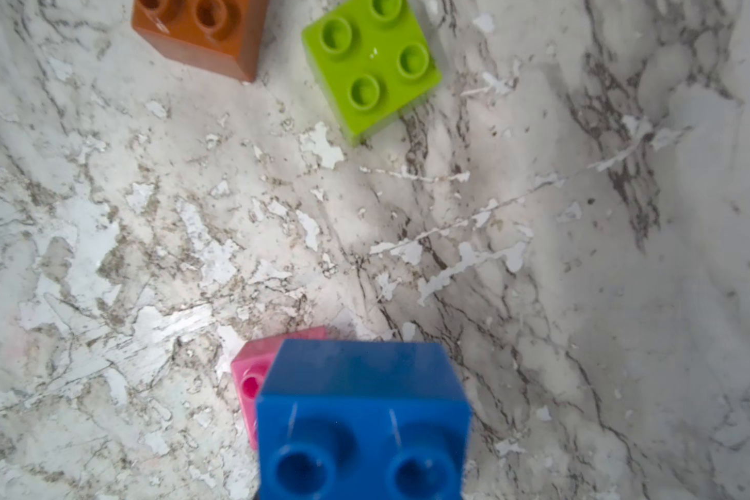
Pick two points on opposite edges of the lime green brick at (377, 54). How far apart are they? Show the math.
True size ~ 3.3 cm
Edge pixels: (320, 84), (422, 32)
Size in the image = sqrt((422 - 320)**2 + (84 - 32)**2) = 114 px
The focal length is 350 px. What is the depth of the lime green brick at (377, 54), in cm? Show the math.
Depth = focal length * true size / size in the image = 350 * 3.3 / 114 = 10.1 cm
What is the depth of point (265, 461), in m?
0.06
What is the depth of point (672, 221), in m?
0.13
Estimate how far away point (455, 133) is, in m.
0.12
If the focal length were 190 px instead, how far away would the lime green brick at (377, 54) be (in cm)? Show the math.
Depth = focal length * true size / size in the image = 190 * 3.3 / 114 = 5.5 cm
